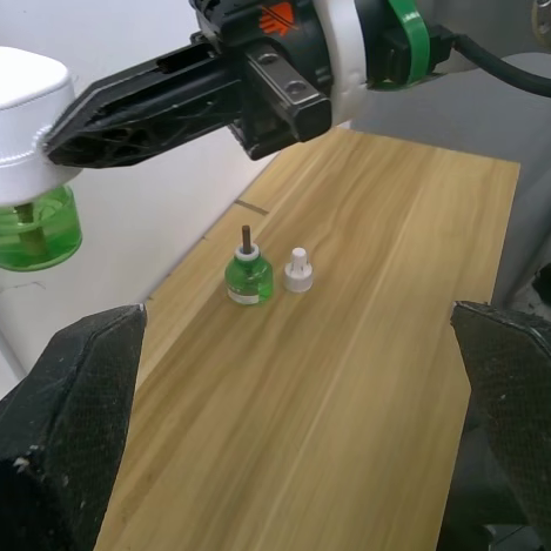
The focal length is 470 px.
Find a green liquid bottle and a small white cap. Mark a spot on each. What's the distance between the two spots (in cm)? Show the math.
Green liquid bottle: at (28, 232), depth ~ 18.6 cm
Small white cap: at (295, 270), depth ~ 43.0 cm
Gap across the image ~ 12.3 cm
Depth gap = 43.0 - 18.6 = 24.4 cm
Straight-line distance = sqrt(gap across the image**2 + depth gap**2) = sqrt(12.3**2 + 24.4**2) = 27.3 cm
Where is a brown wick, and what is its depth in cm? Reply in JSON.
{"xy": [247, 237], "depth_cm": 40.2}
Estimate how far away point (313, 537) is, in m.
0.29
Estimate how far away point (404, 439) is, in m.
0.33
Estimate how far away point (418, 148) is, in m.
0.63
